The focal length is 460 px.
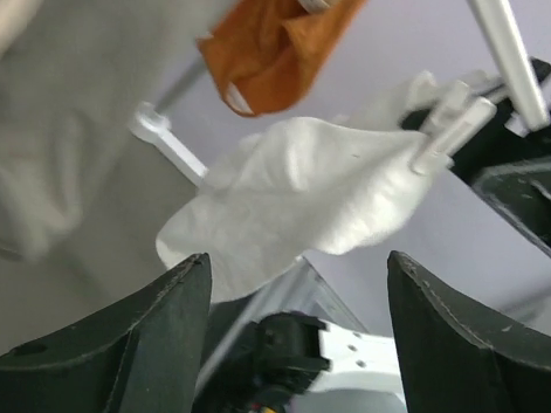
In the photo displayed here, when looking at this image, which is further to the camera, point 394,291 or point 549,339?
point 394,291

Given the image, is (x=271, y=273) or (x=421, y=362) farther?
(x=271, y=273)

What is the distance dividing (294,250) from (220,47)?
1.063ft

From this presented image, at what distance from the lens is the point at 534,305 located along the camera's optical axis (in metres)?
0.706

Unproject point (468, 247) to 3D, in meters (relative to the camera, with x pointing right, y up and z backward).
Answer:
(0.311, -0.066, -0.722)

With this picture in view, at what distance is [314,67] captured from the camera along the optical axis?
0.469m

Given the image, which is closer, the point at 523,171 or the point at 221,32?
the point at 523,171

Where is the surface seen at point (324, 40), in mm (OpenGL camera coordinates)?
(49, 167, -455)

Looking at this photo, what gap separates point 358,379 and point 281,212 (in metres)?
0.287

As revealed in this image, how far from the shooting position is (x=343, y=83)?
2.234 feet

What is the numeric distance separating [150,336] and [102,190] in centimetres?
54.7

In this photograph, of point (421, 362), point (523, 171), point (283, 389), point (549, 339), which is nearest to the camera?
point (549, 339)

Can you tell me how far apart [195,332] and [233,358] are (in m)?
0.459

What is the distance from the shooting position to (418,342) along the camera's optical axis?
10.8 centimetres

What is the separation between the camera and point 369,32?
2.091 ft

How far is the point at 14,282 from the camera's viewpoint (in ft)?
1.516

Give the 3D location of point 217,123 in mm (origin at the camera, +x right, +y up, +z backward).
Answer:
(-99, 141, -783)

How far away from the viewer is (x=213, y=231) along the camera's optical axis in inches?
13.21

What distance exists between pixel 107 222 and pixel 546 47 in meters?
0.616

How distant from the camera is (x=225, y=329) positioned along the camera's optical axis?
2.042 ft

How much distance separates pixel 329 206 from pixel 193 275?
15.6 centimetres

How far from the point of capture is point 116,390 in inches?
3.00

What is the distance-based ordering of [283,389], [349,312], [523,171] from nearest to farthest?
[523,171] < [283,389] < [349,312]
